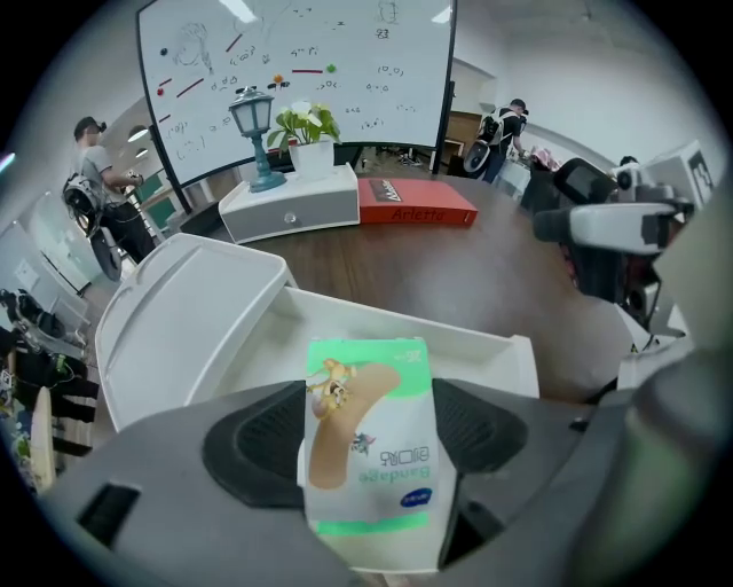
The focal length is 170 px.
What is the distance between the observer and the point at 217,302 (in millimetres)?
116

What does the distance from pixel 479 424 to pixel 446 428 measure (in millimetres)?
26

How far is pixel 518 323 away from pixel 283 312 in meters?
0.292

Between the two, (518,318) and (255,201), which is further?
(255,201)

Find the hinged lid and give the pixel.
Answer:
(184, 304)

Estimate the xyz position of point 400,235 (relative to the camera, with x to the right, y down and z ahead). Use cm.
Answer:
(5.5, -10.4, 29.4)

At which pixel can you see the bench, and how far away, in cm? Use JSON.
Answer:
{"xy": [482, 269], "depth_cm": 25.0}

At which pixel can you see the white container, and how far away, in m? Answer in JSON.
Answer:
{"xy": [394, 334], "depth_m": 0.139}

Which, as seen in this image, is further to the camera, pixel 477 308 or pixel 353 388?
pixel 477 308

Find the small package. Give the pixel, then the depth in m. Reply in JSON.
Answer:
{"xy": [370, 441], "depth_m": 0.073}

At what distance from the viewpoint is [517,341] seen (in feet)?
0.374

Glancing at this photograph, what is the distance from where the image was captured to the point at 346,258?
0.256 metres

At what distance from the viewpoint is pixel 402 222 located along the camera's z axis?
1.056ft

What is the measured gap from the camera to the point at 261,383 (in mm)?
131

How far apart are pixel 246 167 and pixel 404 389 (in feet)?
9.290

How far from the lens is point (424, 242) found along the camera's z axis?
0.285m

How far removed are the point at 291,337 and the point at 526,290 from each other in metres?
0.346

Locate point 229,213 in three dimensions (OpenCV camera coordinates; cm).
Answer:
(-23.7, -13.6, 23.1)

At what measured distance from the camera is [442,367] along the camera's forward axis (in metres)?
0.149

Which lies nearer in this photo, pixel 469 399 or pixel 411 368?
pixel 469 399

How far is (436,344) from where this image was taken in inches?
5.42
